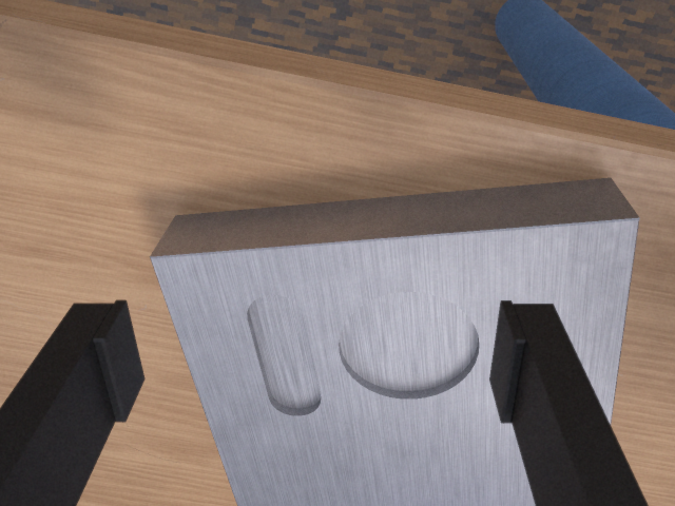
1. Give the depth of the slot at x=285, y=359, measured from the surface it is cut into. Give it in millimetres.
4 mm
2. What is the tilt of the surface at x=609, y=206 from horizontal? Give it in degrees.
90 deg
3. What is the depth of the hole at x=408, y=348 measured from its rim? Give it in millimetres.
4 mm
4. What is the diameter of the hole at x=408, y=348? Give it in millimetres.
48 mm
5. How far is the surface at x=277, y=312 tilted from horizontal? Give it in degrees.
0 deg
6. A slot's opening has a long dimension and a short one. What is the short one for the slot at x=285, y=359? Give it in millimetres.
19 mm
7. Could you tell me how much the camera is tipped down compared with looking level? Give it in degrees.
58 deg
